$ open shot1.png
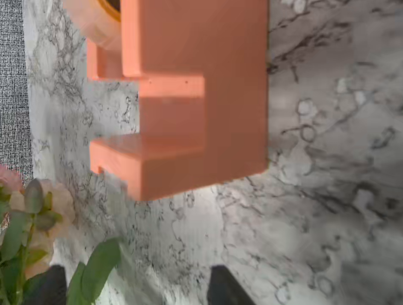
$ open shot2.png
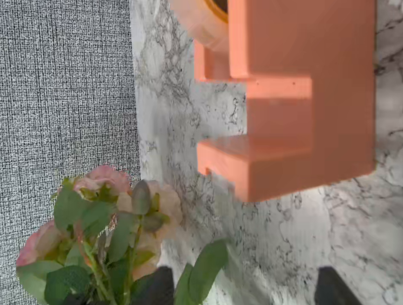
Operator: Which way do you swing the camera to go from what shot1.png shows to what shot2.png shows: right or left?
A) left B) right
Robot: A) left
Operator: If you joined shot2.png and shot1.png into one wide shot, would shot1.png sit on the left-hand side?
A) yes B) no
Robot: B) no
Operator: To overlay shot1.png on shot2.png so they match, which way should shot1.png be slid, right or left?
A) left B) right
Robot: B) right
